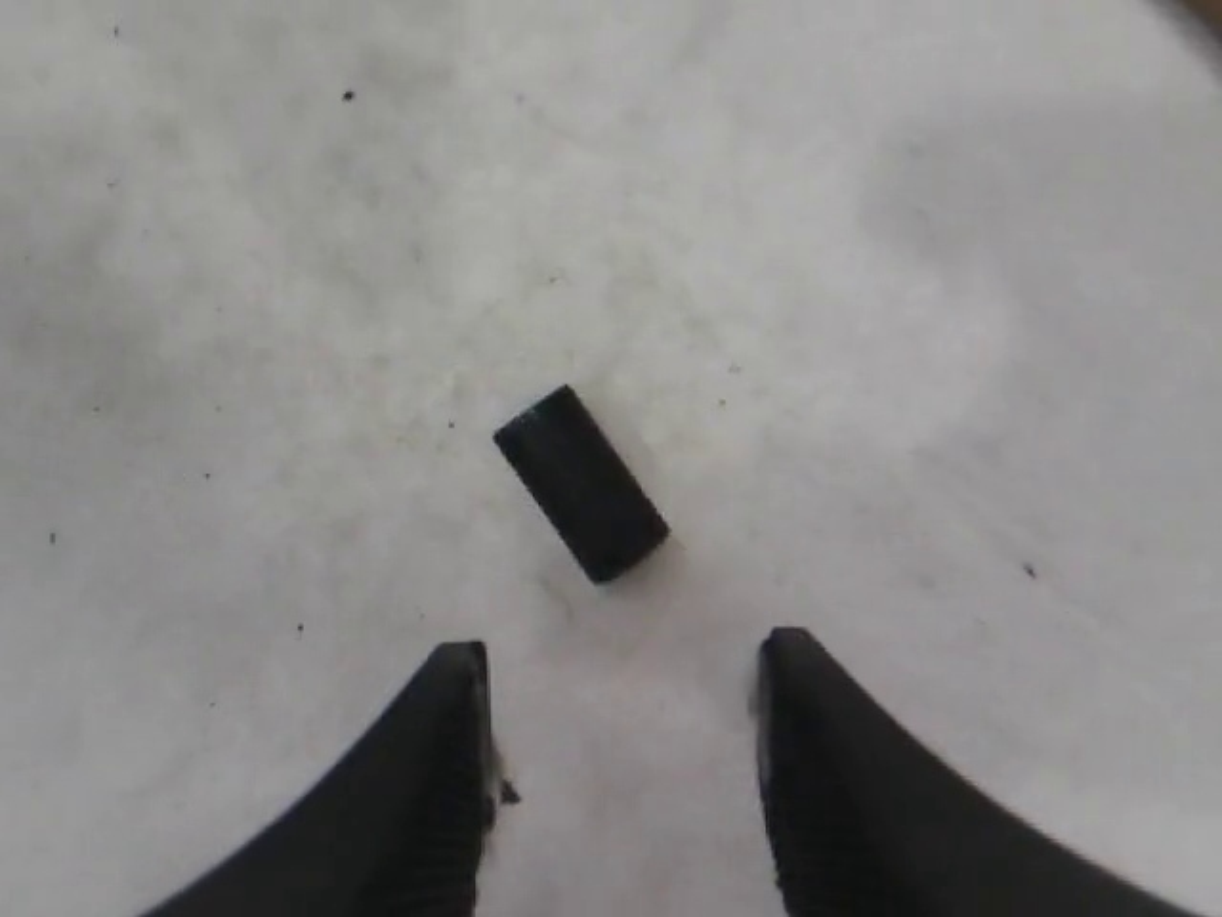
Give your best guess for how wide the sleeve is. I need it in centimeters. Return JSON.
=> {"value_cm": 1.8}
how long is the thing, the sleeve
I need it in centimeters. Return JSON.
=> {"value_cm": 3.7}
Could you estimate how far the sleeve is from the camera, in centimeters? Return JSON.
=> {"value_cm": 17.6}
